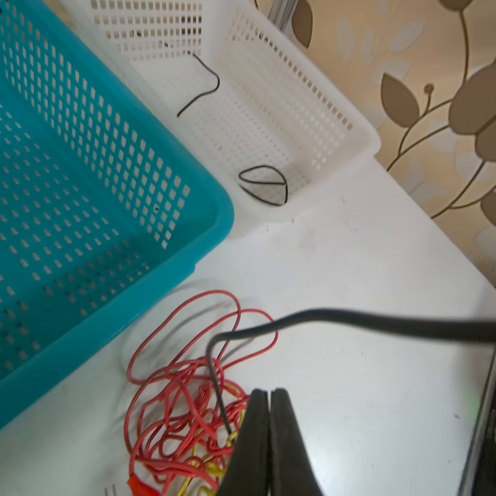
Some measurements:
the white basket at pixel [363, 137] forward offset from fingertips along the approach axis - 33.7 centimetres.
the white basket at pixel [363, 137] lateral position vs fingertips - 13.2 centimetres right.
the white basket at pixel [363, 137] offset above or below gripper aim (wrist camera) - 4.4 centimetres up.
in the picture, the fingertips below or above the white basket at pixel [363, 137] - Below.
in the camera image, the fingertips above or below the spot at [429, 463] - Above.
